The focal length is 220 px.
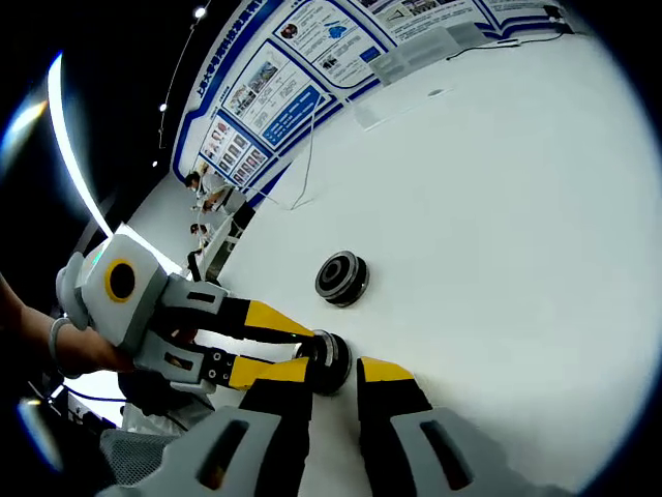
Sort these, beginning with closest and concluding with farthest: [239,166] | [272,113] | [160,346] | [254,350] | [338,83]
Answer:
[160,346]
[254,350]
[338,83]
[272,113]
[239,166]

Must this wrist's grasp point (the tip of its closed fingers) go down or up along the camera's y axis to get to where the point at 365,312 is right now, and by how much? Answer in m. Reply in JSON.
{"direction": "up", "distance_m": 0.023}

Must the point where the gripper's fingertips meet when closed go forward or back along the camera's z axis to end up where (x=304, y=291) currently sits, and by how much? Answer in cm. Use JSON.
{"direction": "forward", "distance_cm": 9.4}

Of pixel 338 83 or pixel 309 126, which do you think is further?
pixel 309 126

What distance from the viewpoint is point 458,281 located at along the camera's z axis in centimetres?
11.1

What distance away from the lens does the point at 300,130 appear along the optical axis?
2.228 metres

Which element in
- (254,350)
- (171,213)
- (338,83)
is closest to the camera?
(254,350)

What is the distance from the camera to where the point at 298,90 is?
1773 mm

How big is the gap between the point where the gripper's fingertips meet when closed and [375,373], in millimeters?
38

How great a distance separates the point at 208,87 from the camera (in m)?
1.801

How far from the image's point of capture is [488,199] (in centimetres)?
12.3

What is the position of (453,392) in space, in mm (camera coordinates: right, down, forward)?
(56, 64, 77)

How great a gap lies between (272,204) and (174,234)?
418.0 centimetres

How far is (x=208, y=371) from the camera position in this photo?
4.21 inches

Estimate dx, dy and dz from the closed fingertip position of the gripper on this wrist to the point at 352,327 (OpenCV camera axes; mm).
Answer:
(8, -11, 23)

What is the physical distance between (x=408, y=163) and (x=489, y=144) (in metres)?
0.101

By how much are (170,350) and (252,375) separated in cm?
6.5

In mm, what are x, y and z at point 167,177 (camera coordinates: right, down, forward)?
(-3517, -1648, 3374)

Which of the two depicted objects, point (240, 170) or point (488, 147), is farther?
point (240, 170)

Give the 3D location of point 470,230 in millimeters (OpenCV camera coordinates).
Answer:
(89, -17, 124)

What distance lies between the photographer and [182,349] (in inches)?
4.37

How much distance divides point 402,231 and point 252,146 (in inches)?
119.06

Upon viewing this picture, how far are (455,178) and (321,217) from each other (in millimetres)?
189

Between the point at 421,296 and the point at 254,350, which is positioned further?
the point at 254,350

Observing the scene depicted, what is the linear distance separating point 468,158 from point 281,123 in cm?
260.1

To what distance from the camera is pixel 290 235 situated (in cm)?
34.9

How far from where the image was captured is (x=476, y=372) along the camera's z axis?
0.247ft
